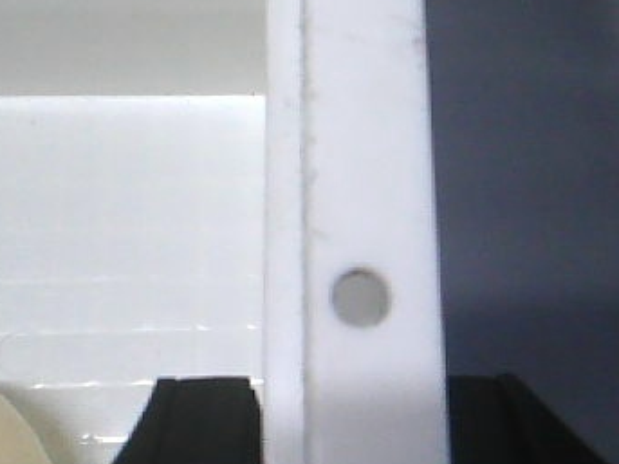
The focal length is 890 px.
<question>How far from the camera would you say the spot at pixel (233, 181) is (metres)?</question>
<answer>0.334 metres</answer>
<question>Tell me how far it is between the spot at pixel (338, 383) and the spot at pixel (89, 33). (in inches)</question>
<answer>9.7 inches</answer>
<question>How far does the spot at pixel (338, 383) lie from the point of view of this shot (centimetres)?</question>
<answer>8.2 centimetres</answer>
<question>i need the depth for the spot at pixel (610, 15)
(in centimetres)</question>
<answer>125.7 centimetres</answer>
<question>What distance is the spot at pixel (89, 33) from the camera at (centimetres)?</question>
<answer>30.3 centimetres</answer>
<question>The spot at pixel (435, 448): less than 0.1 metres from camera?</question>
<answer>yep</answer>
